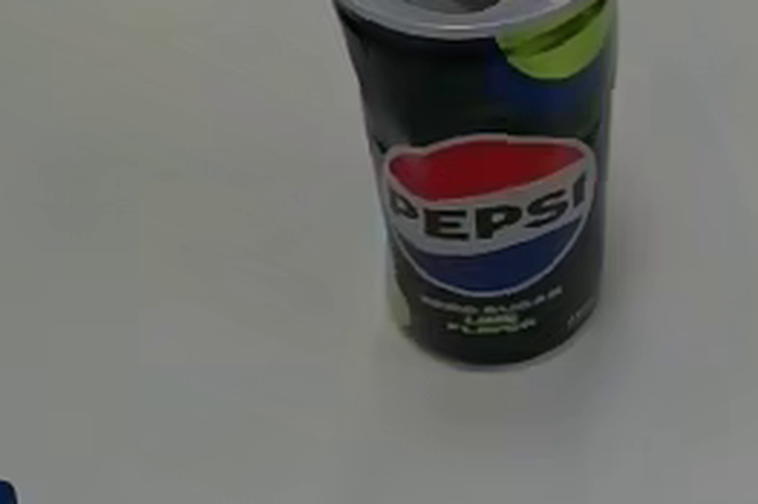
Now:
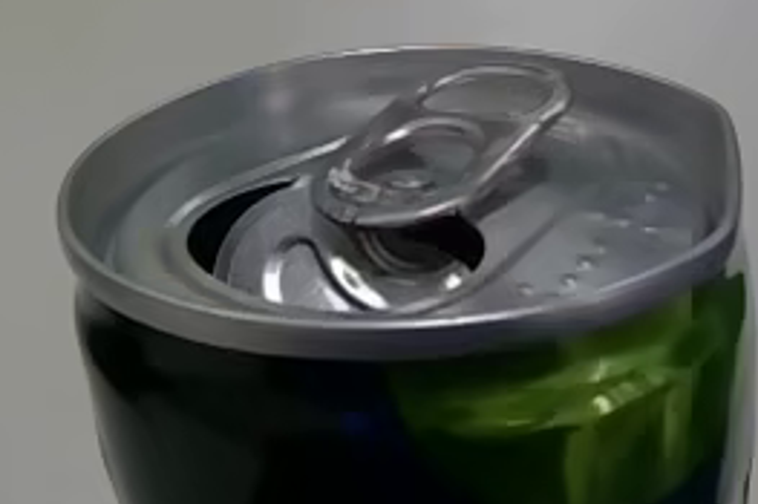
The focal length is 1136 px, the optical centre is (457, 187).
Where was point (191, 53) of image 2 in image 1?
out of view
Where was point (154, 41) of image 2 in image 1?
out of view
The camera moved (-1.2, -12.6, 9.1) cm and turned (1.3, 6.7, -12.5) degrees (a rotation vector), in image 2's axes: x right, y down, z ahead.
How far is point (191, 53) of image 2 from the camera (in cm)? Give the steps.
Match in image 1: out of view, so can't triangulate
Estimated depth ≈ 34.7 cm
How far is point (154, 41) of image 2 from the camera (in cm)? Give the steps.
Match in image 1: out of view, so can't triangulate
Estimated depth ≈ 34.7 cm
